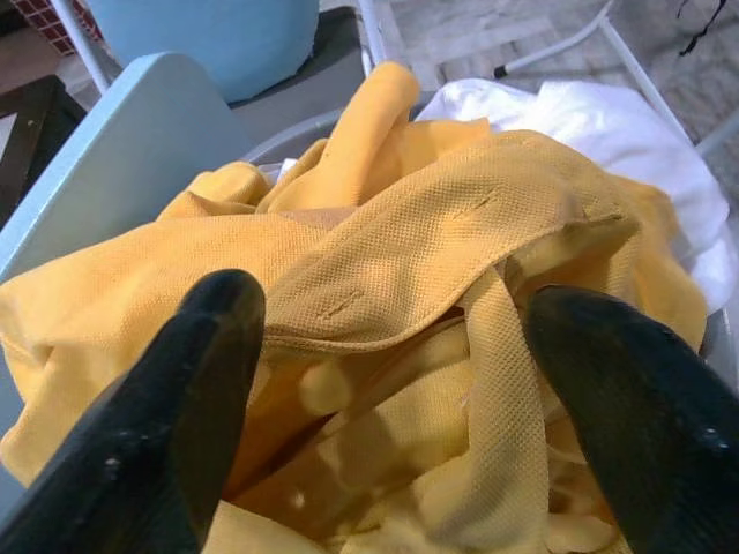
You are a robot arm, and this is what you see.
How far is the surface at <346, 419> from me, looking through this camera? In cm, please. Digits only. 12.8
How far away from the viewer does the surface at <505, 323> sit? In cm, please. Digits only. 10.4
Answer this for the image: the surface at <53, 201> closer to the camera than the surface at <500, 456>? No
Give me the depth of the surface at <479, 297>. In cm, please. Digits only. 10.9
Can you tell if the surface at <177, 344> is closer to the camera than the surface at <475, 203>? Yes
